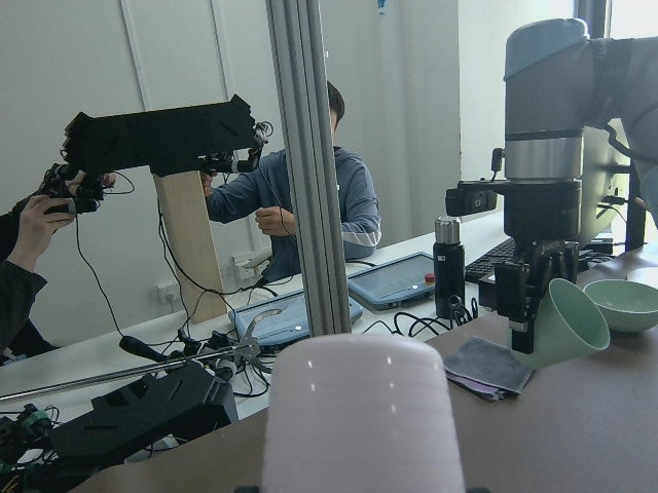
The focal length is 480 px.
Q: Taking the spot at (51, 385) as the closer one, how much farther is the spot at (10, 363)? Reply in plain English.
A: Seen from the camera, the spot at (10, 363) lies further off than the spot at (51, 385) by about 16.6 cm.
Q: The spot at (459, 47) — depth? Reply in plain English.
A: Along the camera's viewing axis, the spot at (459, 47) is 234.4 cm out.
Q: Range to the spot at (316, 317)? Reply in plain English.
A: Measured from the camera, the spot at (316, 317) is 71.4 cm away.
